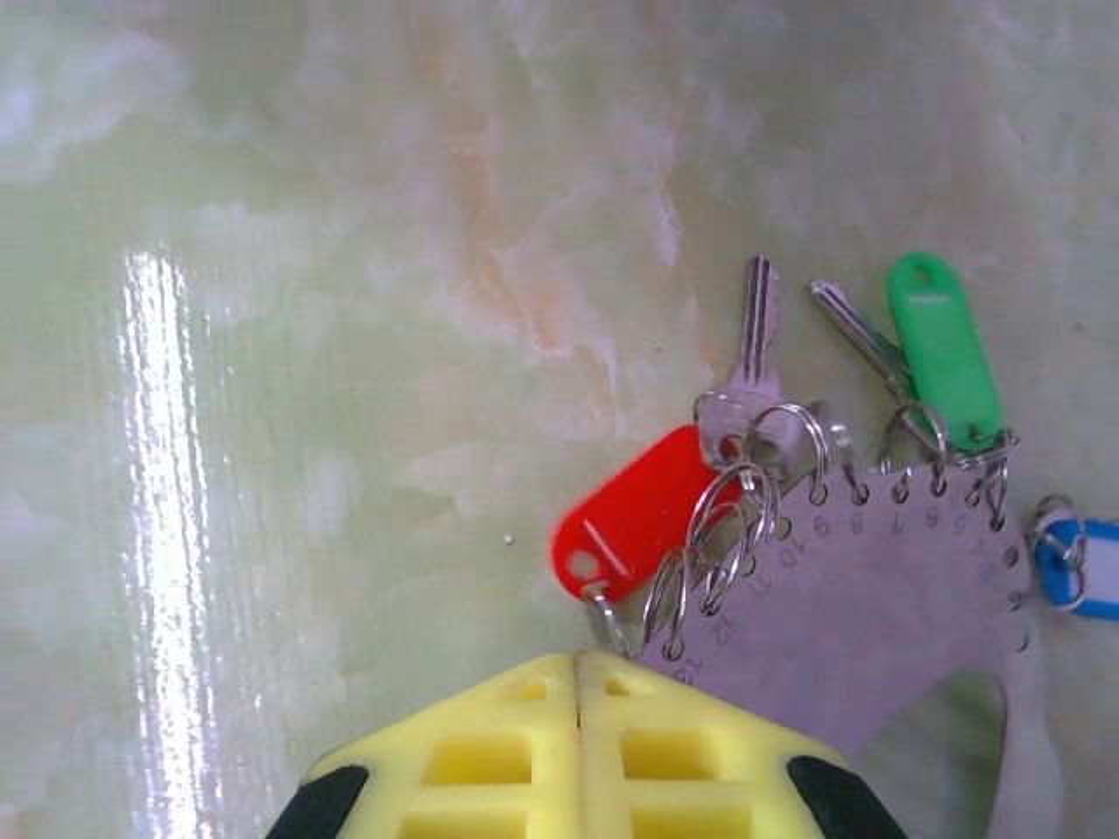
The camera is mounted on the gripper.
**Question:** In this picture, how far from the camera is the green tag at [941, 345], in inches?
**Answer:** about 6.1 inches

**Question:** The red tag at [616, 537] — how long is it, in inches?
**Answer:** about 1.6 inches

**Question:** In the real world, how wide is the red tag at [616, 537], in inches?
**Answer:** about 0.7 inches

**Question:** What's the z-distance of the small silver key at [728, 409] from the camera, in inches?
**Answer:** about 6.0 inches

